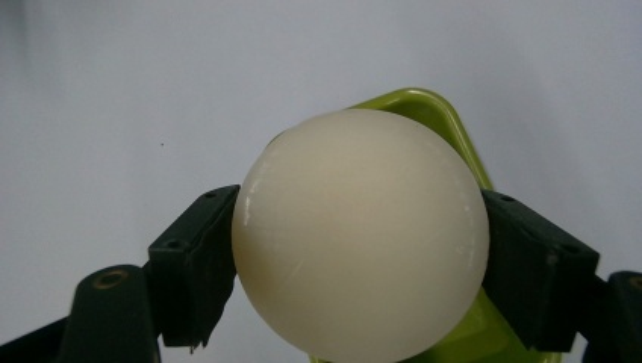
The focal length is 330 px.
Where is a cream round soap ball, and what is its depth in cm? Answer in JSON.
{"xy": [359, 227], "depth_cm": 7.4}
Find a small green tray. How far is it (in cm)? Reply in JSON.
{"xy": [482, 342], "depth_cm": 13.8}
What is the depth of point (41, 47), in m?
0.23
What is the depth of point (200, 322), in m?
0.07
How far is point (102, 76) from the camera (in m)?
0.22
